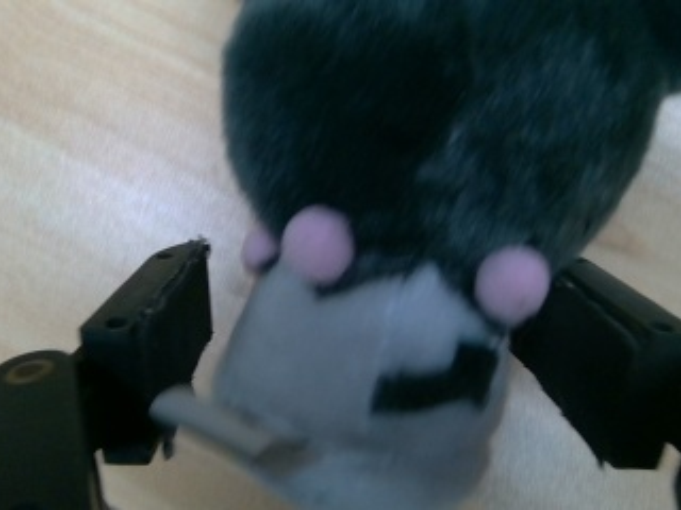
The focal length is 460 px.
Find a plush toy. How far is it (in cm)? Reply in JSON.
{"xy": [441, 122], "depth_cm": 5.1}
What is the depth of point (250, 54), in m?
0.068
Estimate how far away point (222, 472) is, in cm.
13.0
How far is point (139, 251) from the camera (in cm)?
12.3
